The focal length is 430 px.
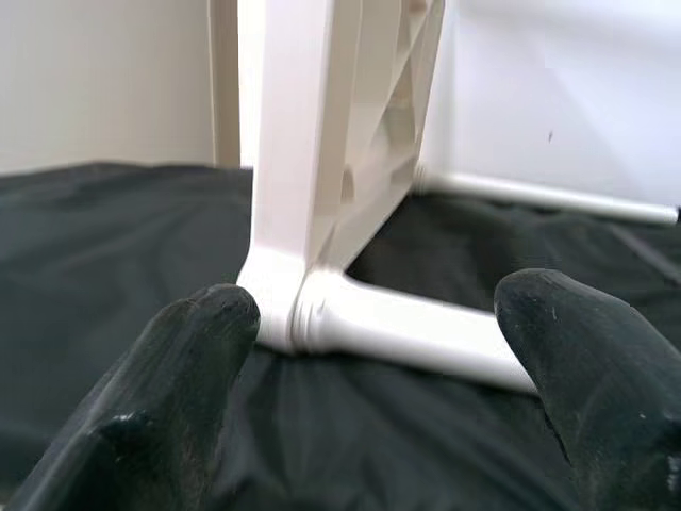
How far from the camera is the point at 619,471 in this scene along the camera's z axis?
2.46 inches

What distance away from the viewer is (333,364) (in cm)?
22.8

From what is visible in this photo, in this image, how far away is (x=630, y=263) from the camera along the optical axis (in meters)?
0.392

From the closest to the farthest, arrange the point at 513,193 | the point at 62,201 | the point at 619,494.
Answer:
the point at 619,494 < the point at 62,201 < the point at 513,193

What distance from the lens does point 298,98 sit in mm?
217

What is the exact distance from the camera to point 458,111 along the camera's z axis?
680mm

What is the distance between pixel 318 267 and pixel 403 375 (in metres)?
0.076

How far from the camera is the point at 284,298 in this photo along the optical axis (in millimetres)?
227

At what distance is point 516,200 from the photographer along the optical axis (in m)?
0.629

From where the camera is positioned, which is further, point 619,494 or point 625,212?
point 625,212

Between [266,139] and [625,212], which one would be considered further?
[625,212]

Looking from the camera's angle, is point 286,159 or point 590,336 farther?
point 286,159

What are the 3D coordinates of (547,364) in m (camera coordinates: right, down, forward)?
(0.040, 0.022, 0.082)

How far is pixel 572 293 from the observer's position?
0.080m

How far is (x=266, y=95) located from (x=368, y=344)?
13.8 cm

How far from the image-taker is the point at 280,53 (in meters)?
0.209

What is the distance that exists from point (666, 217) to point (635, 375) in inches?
25.95

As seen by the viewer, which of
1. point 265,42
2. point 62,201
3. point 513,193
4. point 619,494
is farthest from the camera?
point 513,193

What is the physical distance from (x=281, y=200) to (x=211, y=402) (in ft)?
0.551

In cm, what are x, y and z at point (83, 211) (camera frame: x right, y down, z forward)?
(-27.2, -4.1, 45.3)

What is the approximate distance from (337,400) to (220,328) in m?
0.136

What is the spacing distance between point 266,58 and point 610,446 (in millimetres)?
208

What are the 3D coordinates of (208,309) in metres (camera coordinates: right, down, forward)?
(-0.025, 0.011, 0.081)
